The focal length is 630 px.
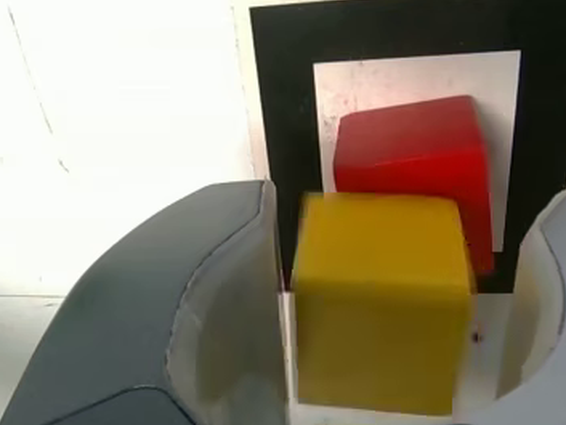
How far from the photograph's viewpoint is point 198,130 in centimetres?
21.5

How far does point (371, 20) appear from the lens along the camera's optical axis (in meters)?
0.189

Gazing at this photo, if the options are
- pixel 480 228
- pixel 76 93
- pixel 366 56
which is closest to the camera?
pixel 480 228

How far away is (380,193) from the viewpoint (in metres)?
0.169

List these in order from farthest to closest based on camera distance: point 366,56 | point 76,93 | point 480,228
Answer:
point 76,93 → point 366,56 → point 480,228

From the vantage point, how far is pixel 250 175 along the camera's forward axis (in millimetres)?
221

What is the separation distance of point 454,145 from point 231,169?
83 mm

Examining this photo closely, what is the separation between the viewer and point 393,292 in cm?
13.1

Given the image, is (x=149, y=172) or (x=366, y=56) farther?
(x=149, y=172)

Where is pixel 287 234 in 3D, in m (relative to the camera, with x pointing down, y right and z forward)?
(0.008, 0.002, 0.229)

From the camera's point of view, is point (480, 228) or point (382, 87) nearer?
point (480, 228)

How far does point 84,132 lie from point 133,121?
20 mm

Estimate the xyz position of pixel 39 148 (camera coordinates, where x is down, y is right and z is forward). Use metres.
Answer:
(-0.023, -0.089, 0.228)

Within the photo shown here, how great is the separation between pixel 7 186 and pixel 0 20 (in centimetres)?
6.4

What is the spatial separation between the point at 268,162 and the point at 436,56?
0.064 m

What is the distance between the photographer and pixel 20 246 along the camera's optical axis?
0.252 metres

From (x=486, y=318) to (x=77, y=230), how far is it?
0.161 metres

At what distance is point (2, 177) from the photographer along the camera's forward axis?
0.236 metres

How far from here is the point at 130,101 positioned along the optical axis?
8.40 inches

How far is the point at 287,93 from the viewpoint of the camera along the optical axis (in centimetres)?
20.4

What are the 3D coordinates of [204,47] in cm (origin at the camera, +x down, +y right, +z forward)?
(-5.2, -2.5, 20.1)

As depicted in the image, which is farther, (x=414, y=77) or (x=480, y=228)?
(x=414, y=77)

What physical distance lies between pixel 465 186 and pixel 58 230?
0.159 m
